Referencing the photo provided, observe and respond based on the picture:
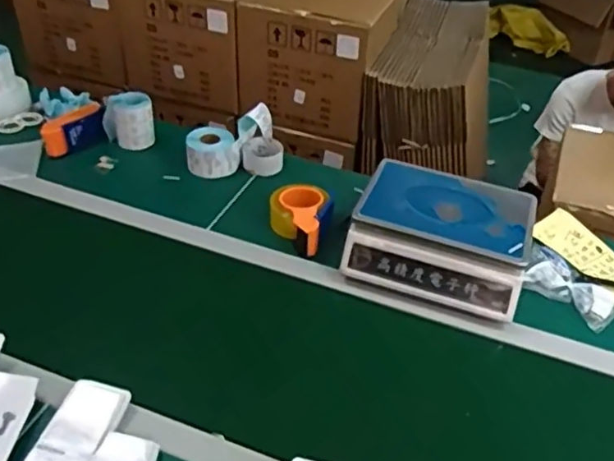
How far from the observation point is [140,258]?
133.0 cm

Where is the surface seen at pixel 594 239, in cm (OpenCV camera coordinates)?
(54.6, 1.7, 112.3)

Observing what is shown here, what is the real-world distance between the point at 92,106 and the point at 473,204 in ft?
2.733

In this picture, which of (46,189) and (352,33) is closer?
(46,189)

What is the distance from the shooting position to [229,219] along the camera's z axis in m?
1.155

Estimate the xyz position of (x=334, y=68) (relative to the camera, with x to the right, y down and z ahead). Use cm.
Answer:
(7.6, -44.1, 162.7)

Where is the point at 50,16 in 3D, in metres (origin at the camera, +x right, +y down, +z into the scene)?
(-0.794, -0.664, 1.890)

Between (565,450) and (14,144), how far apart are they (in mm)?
1341

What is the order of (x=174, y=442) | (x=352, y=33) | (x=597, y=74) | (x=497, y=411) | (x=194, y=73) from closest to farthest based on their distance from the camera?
1. (x=174, y=442)
2. (x=497, y=411)
3. (x=352, y=33)
4. (x=597, y=74)
5. (x=194, y=73)

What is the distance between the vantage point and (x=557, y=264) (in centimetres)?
104.5

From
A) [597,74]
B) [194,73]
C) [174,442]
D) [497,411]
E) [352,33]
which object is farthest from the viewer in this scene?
[194,73]

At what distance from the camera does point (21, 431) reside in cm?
77.1

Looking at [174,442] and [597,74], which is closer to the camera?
[174,442]

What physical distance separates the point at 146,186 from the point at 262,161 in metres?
0.236

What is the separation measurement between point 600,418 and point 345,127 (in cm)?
98.2

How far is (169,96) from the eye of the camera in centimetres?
195.6

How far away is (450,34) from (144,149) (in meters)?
1.109

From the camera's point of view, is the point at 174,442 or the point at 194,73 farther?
the point at 194,73

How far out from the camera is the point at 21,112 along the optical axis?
1.391 metres

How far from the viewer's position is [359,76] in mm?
1619

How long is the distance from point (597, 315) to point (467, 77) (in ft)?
3.138

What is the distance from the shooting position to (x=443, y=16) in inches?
79.34

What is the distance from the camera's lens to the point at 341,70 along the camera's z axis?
1.622 meters
